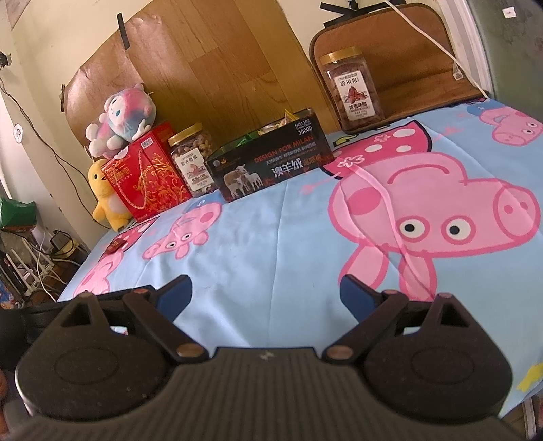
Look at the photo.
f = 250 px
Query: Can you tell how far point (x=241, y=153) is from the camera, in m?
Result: 0.397 m, roughly.
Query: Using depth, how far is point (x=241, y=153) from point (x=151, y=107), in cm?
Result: Roughly 32.5 cm.
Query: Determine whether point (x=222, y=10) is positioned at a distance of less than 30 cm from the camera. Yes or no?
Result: no
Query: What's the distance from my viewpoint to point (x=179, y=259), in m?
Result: Approximately 0.351 m.
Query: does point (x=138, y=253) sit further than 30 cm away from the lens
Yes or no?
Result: yes
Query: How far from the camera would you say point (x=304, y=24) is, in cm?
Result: 45.9 cm.
